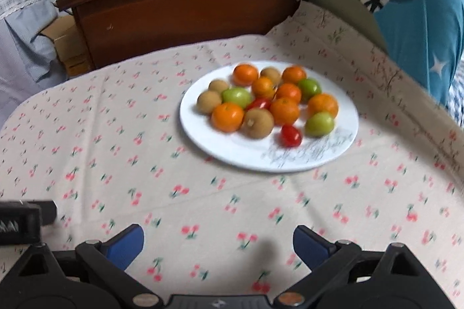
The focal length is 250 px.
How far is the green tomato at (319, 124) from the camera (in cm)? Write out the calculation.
Actual span: about 2.4 cm
Edges: (315, 113), (323, 136)
Span in pixels = sqrt((323 - 315)^2 + (136 - 113)^2) = 24 px
Distance from the camera = focal length * actual span / span in pixels = 250 * 2.4 / 24 = 25.0 cm
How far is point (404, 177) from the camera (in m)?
0.203
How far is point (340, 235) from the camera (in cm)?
17.5
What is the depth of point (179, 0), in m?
0.374
